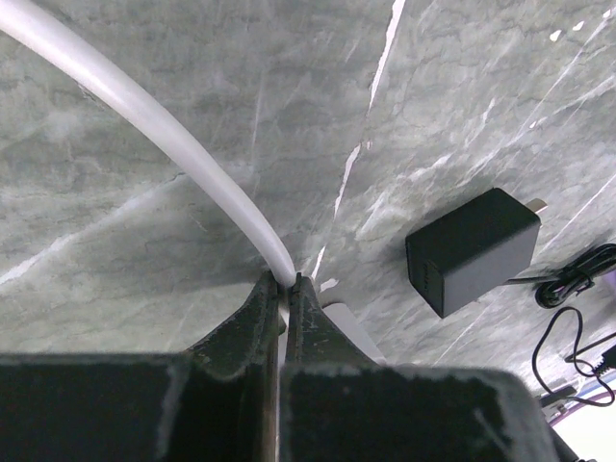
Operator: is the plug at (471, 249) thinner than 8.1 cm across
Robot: Yep.
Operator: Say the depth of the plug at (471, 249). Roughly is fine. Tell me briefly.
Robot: Around 16 cm.
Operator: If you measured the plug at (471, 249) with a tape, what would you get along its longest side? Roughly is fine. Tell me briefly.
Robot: About 6 cm, I think.
